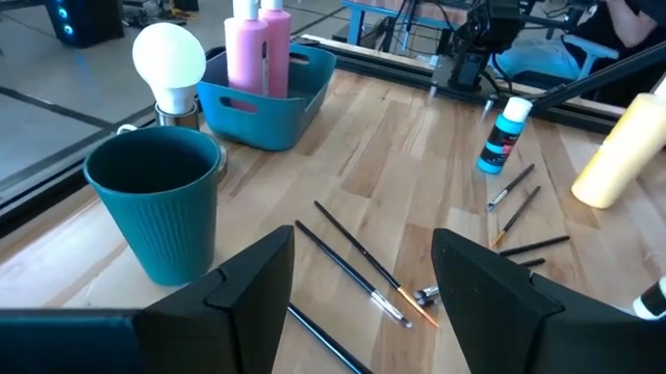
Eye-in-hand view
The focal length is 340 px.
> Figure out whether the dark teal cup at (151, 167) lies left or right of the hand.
left
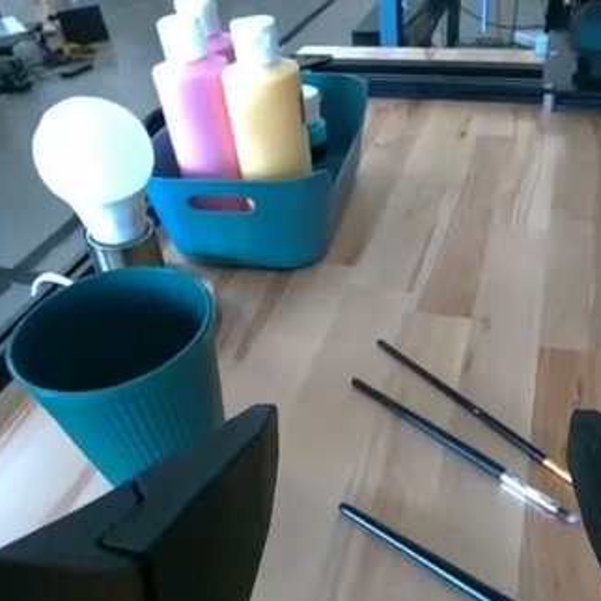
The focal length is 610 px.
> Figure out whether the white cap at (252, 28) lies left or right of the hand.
left
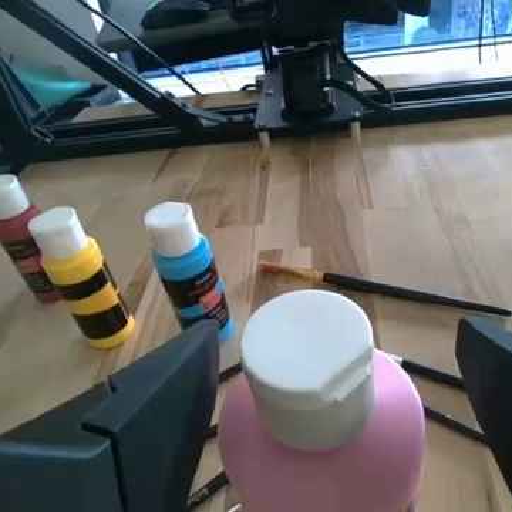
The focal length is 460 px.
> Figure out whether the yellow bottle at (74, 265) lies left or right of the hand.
left
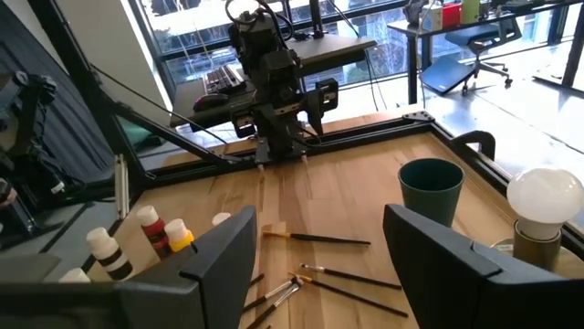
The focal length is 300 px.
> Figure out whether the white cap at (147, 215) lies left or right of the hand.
left
